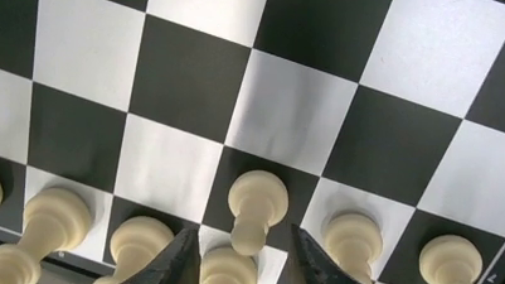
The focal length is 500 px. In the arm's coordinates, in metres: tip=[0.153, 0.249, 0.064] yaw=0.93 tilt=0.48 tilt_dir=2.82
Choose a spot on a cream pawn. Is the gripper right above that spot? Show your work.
Cream pawn: pixel (257, 210)
Going straight down, the gripper lands at: (249, 223)
Gap right in the picture ≈ 0.002 m
Gap up in the picture ≈ 0.001 m
Picture right, in the arm's axes = (cos(yaw), sin(yaw)) = (cos(0.93), sin(0.93)) = (0.598, 0.802)
Picture up, in the arm's axes = (-sin(yaw), cos(yaw)) = (-0.802, 0.598)
Move = gap right × picture right + gap up × picture up = 0.002 × (0.598, 0.802) + 0.001 × (-0.802, 0.598) = (0.000, 0.002) m
New position = tip + move = (0.153, 0.249) + (0.000, 0.002) = (0.153, 0.251) m
Length of the move = √(0.000² + 0.002²) = 0.002 m
Lined up (within 0.02 m)? 0.002 < 0.02, so yes
